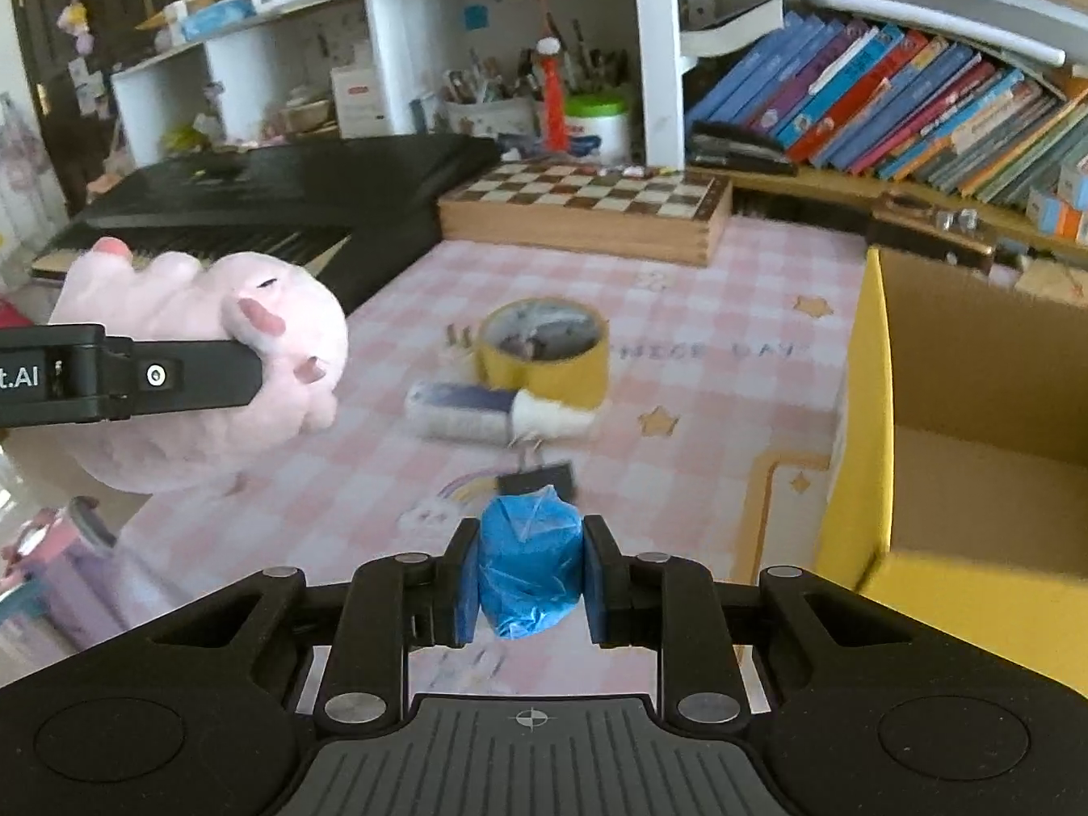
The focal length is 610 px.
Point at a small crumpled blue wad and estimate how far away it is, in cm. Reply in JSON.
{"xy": [527, 570], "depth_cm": 11.8}
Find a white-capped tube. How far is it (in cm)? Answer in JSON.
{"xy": [484, 413], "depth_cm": 35.3}
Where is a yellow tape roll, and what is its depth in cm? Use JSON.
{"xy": [545, 345], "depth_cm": 36.3}
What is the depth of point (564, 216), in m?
0.561
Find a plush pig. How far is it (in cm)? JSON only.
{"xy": [208, 330], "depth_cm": 15.0}
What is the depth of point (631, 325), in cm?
46.6
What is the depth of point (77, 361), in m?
0.091
